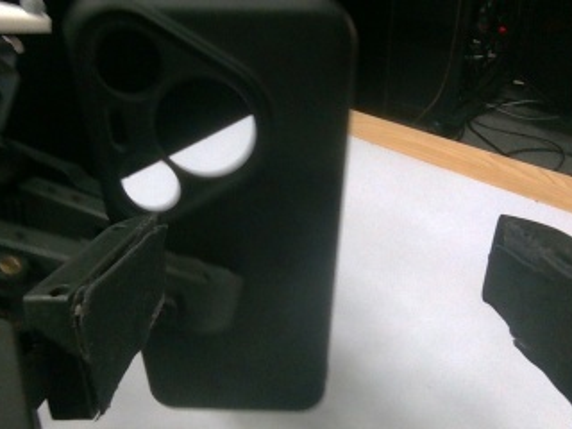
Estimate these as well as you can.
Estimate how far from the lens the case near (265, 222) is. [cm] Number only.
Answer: 12.6
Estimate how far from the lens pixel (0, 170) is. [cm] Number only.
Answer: 14.0
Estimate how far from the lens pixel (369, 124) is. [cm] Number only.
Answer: 58.3
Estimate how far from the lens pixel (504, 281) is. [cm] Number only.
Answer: 8.5
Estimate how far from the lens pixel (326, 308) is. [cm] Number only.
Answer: 14.4
